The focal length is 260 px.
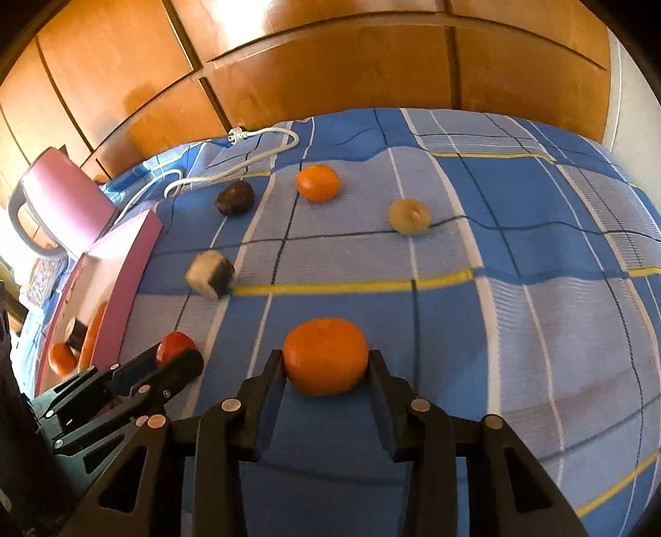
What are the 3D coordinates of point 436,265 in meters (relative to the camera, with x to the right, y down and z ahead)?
(0.065, -0.002, 0.148)

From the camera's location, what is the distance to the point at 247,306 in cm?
16.3

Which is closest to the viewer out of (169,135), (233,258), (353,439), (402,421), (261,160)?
(402,421)

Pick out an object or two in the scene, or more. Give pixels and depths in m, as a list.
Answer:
- orange (326, 356): 0.097 m
- pale fruit (409, 216): 0.158 m

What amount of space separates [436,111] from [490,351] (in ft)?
1.09

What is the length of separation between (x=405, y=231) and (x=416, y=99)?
0.30 metres

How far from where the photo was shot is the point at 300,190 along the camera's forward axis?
0.21m

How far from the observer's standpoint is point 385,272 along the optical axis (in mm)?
156

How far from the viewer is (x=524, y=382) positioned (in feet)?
0.30

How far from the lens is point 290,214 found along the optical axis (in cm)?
21.5

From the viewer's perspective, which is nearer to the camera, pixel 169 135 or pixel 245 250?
pixel 245 250

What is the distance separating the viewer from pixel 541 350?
0.10 metres

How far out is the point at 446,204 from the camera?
0.557ft

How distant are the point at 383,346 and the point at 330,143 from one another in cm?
24.2

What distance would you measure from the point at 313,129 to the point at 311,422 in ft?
1.12

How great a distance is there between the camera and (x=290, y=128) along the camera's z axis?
0.33m

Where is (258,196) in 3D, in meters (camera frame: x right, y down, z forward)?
(-0.072, -0.074, 0.245)

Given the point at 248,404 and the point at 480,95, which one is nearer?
the point at 248,404
